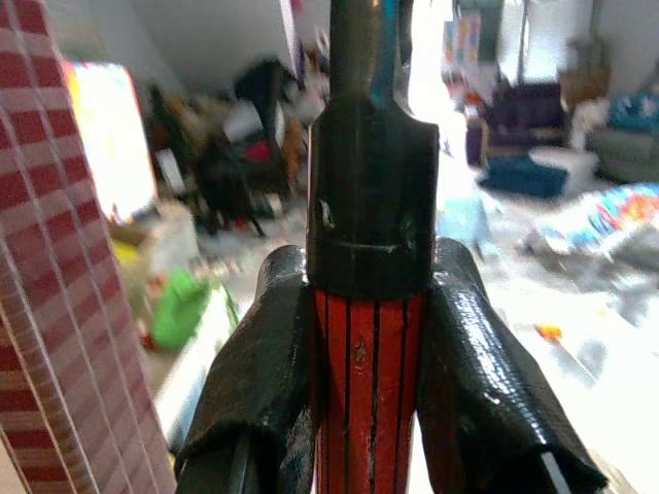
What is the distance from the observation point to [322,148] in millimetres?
67

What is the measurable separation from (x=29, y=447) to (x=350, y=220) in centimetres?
48.9

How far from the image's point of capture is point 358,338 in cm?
7.2

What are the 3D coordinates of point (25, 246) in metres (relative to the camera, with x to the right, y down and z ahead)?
(-0.263, 0.001, 0.359)

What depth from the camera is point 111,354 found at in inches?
19.29

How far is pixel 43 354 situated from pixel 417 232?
422 millimetres

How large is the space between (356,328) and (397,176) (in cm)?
2.7

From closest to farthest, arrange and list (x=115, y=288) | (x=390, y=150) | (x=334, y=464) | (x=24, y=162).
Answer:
(x=390, y=150)
(x=334, y=464)
(x=24, y=162)
(x=115, y=288)

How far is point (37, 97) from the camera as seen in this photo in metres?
0.394

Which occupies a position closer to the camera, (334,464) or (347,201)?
(347,201)

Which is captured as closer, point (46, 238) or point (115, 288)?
point (46, 238)

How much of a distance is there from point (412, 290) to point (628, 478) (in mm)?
1103

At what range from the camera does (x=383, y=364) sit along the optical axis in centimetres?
7.3

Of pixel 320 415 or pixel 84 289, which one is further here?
pixel 84 289

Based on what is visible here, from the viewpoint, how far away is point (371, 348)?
73 millimetres

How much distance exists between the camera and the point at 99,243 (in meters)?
0.481

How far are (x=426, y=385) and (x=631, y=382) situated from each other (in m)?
1.229

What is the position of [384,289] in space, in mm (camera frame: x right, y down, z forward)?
(8, 7, 69)

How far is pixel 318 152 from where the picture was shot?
0.068 meters

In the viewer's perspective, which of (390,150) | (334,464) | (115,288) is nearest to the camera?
(390,150)

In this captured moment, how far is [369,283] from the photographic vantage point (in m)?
0.068

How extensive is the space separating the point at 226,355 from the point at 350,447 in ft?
0.110

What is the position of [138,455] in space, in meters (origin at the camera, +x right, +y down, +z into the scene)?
(-0.251, 0.272, 0.543)
